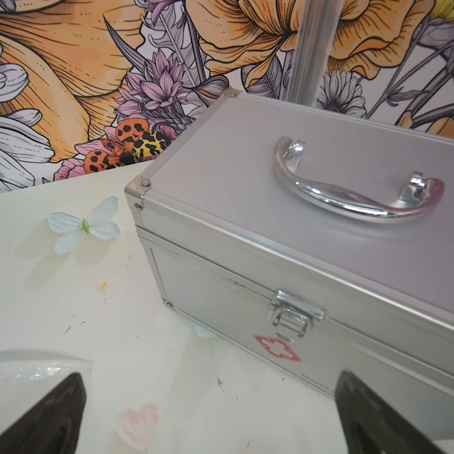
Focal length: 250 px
- the shut silver first-aid case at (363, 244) ahead of fingertips along the gripper's axis: 2 inches.
- left or right from the jaws to the shut silver first-aid case: Right.
- Up/down (gripper camera) from the gripper axis to the shut silver first-aid case: Up.
